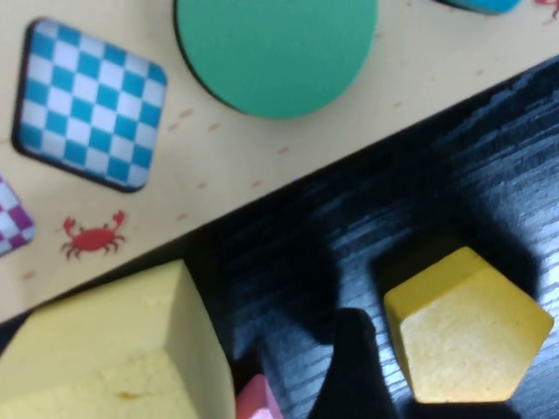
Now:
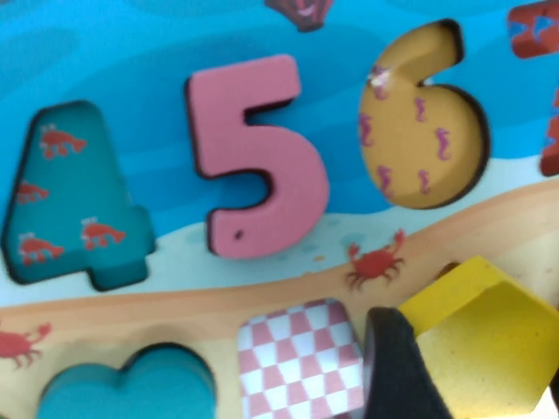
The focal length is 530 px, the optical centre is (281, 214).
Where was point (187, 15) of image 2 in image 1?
out of view
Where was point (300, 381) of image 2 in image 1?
out of view
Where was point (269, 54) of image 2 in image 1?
out of view
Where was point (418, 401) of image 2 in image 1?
on the gripper
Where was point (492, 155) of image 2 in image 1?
out of view
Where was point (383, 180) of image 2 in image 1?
out of view
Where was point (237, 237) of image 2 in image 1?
out of view
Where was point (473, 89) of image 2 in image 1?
out of view
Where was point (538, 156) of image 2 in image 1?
out of view
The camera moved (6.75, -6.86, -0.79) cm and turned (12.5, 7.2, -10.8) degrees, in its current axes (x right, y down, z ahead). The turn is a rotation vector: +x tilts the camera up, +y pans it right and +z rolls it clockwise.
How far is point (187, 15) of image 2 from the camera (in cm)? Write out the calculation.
Match in image 1: out of view, so can't triangulate
Estimated depth: about 11.2 cm
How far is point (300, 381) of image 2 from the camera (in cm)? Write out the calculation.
Match in image 1: out of view, so can't triangulate
Estimated depth: about 13.2 cm
